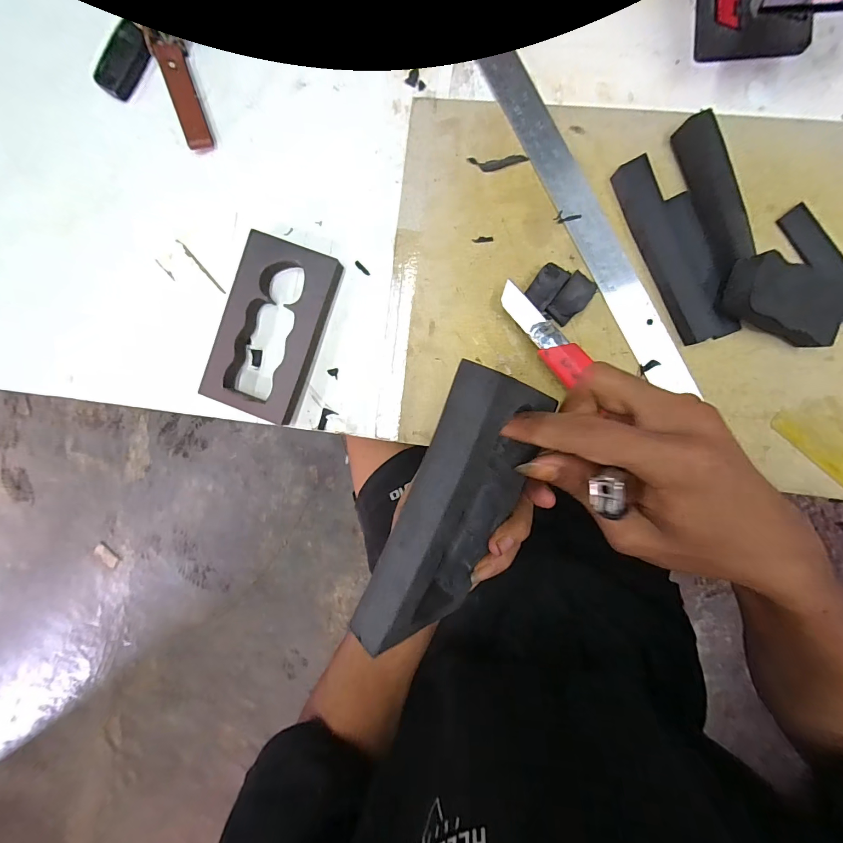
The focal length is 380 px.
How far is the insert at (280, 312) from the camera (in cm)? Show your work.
Endpoints: (297, 244), (243, 411)
Actual size ~ 14.8 cm
Apparent size = sqrt((297 - 243)**2 + (411 - 244)**2) = 176 px
Depth = focal length * actual size / apparent size = 380 * 14.8 / 176 = 32.0 cm
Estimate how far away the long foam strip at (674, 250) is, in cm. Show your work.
Endpoints: (636, 157), (711, 340)
Actual size ~ 15.2 cm
Apparent size = sqrt((711 - 636)**2 + (340 - 157)**2) = 198 px
Depth = focal length * actual size / apparent size = 380 * 15.2 / 198 = 29.2 cm
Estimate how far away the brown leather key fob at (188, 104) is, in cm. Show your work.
Endpoints: (165, 42), (205, 152)
Actual size ~ 9.8 cm
Apparent size = sqrt((205 - 165)**2 + (152 - 42)**2) = 117 px
Depth = focal length * actual size / apparent size = 380 * 9.8 / 117 = 31.8 cm
